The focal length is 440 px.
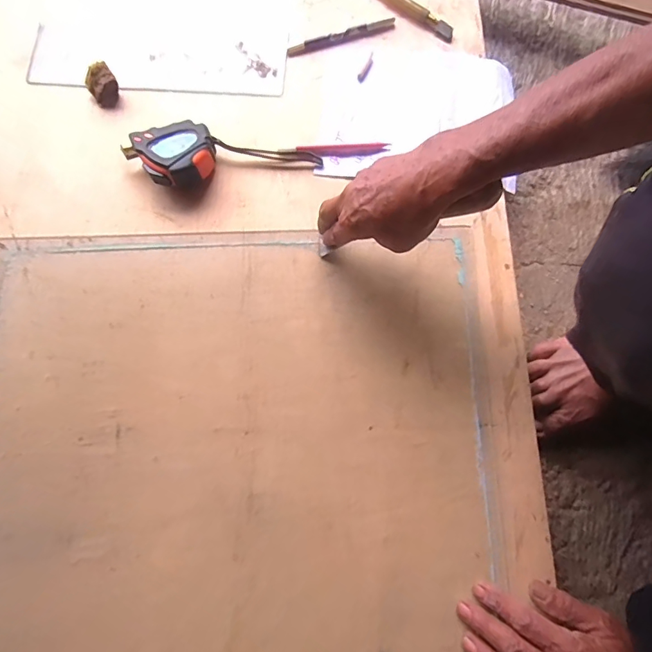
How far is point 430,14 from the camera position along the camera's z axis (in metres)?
0.546

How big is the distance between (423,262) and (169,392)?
0.310 metres

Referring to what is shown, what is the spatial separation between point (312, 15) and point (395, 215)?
0.371 meters

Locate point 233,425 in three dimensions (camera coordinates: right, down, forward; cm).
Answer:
(-9.6, 10.4, 45.9)

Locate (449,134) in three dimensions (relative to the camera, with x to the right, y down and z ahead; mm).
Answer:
(98, -153, 343)

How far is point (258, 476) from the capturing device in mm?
446

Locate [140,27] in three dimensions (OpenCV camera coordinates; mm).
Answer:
(-236, -380, 556)

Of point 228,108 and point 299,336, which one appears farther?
point 228,108

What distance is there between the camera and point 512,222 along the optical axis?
544mm

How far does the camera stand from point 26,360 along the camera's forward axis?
47.7cm

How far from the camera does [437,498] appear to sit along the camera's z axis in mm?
434

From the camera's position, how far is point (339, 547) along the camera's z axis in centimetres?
42.8

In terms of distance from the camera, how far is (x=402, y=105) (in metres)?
0.534

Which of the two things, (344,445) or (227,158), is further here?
(227,158)

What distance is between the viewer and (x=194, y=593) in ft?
1.384

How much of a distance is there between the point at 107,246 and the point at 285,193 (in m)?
0.213

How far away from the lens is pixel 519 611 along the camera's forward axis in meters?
0.388

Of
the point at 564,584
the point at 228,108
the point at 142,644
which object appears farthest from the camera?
the point at 228,108

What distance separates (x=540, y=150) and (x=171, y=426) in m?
0.418

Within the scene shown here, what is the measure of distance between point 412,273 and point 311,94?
0.862 ft

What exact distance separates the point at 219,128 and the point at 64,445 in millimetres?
399

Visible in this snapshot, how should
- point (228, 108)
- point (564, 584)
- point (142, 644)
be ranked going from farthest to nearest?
point (228, 108), point (564, 584), point (142, 644)

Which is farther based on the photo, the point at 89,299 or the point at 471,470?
the point at 89,299
